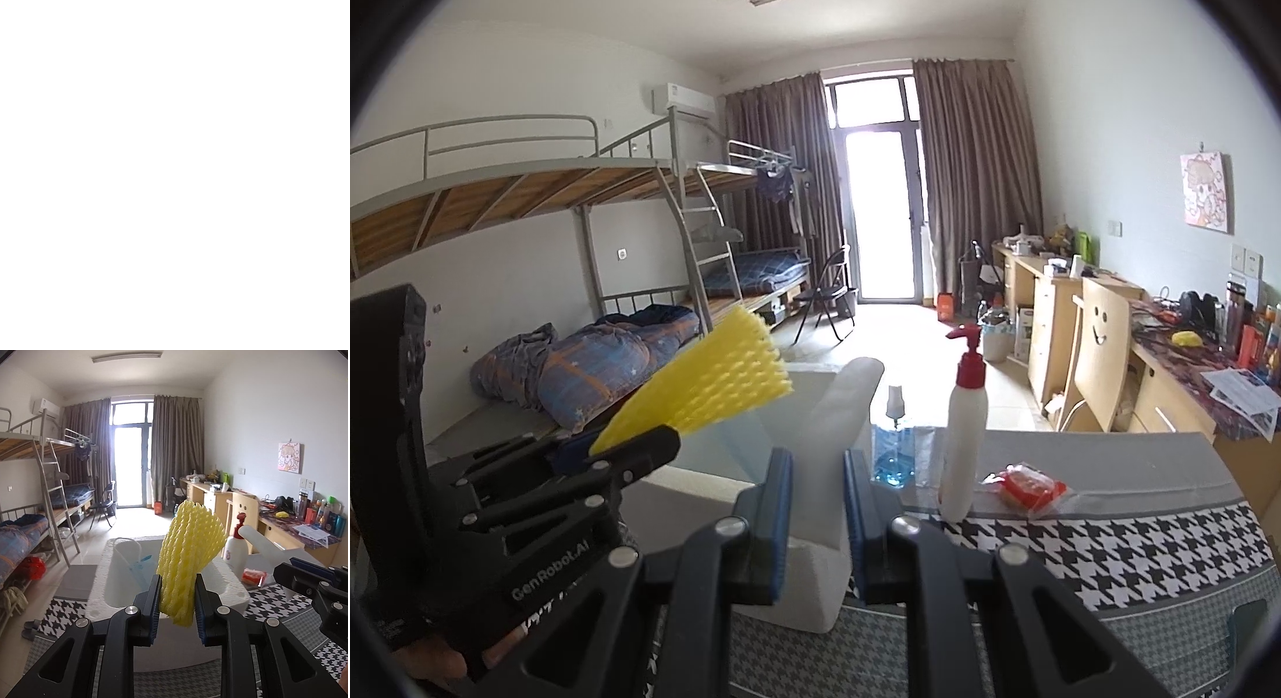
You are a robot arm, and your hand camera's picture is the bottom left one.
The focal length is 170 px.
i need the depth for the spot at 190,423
About 3.28 m
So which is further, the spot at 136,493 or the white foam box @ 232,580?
The spot at 136,493
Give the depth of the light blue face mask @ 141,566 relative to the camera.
About 0.24 m
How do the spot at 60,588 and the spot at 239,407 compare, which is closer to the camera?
The spot at 60,588
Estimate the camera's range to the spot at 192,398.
About 3.05 m
